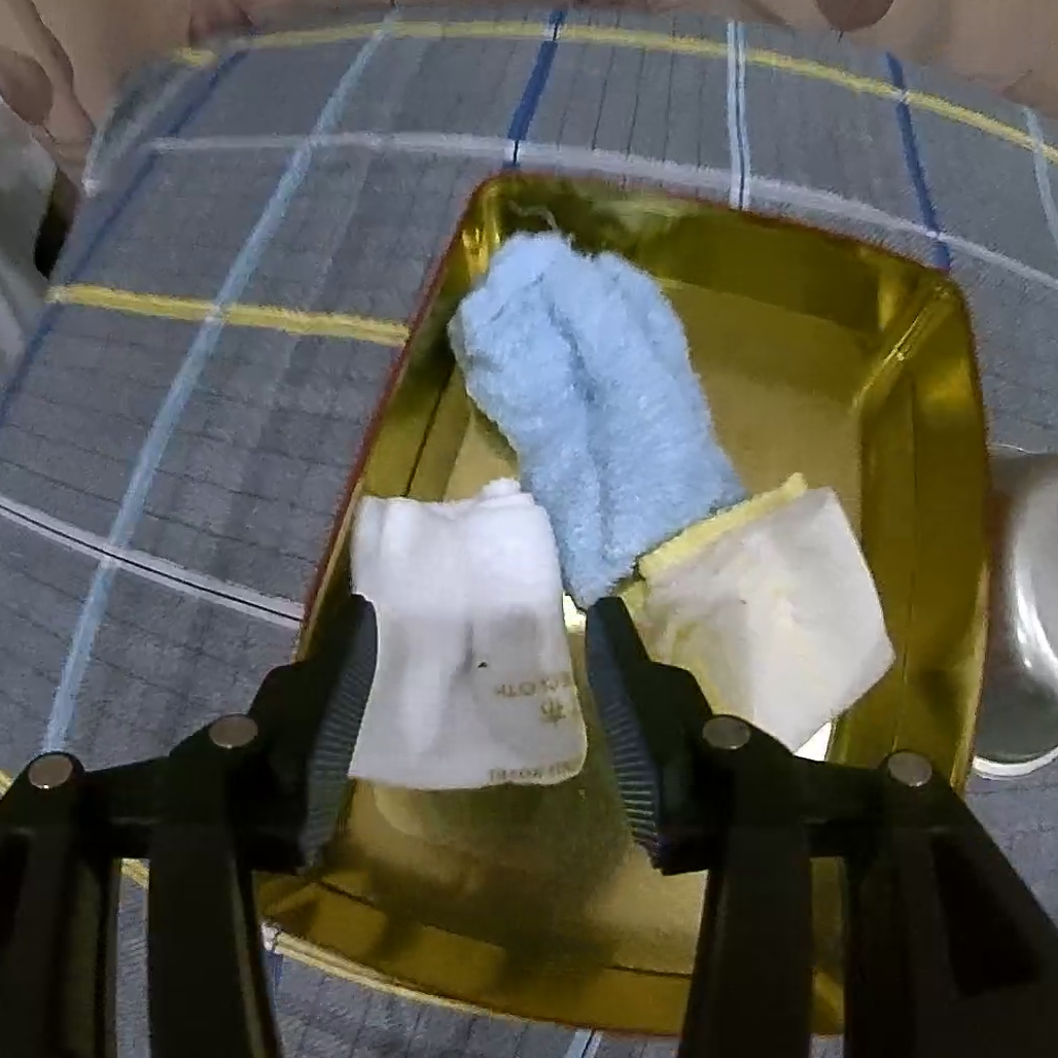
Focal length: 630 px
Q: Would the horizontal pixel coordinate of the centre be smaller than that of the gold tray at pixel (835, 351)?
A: Yes
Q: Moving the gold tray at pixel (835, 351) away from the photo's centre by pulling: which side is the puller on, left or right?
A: Right
